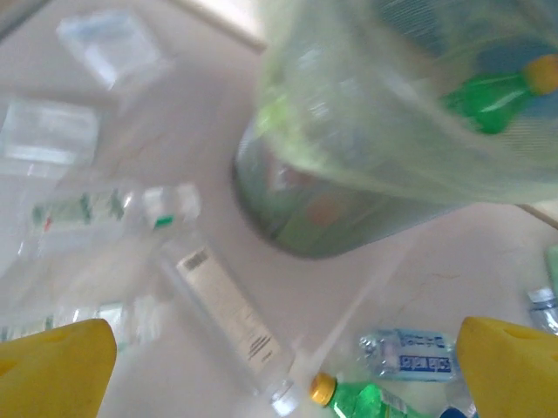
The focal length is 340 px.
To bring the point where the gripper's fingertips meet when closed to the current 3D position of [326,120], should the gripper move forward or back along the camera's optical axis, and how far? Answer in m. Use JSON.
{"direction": "forward", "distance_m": 0.127}

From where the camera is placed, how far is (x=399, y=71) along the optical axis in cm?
17.8

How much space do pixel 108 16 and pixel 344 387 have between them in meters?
0.557

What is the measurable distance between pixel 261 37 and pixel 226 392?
51.4 cm

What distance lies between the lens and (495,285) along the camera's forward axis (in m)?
0.566

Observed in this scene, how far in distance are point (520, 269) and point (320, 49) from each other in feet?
2.026

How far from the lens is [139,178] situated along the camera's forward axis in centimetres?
39.7

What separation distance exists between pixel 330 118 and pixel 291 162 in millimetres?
73

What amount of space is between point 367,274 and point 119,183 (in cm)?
33.5

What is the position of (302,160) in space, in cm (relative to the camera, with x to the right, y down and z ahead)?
(1.8, -3.8, 27.0)

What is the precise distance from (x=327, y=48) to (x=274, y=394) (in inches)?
11.90

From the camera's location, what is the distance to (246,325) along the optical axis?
32.1 centimetres

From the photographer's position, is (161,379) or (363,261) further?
(363,261)

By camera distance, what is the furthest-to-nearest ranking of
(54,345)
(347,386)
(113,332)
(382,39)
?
(347,386) → (113,332) → (382,39) → (54,345)

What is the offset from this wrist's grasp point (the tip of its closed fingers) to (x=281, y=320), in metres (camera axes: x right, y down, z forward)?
(0.000, 0.095, 0.303)

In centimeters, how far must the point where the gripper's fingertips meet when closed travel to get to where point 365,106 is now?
14.1

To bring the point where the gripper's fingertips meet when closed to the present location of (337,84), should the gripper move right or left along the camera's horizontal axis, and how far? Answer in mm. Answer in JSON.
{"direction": "right", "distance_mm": 31}

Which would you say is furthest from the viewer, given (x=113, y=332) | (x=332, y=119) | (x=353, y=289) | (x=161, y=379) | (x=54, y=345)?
(x=353, y=289)

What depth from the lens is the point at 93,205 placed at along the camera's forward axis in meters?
0.307

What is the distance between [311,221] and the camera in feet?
1.125

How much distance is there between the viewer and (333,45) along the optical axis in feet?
0.614

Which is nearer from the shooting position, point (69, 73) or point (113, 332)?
point (113, 332)

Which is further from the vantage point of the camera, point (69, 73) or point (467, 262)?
point (467, 262)

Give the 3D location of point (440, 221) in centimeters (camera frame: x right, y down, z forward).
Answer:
(27.1, 2.2, 57.3)

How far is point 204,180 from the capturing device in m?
0.429

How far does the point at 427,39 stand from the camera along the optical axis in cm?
38.1

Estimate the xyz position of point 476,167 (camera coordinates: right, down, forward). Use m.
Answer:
(0.113, -0.023, 0.195)
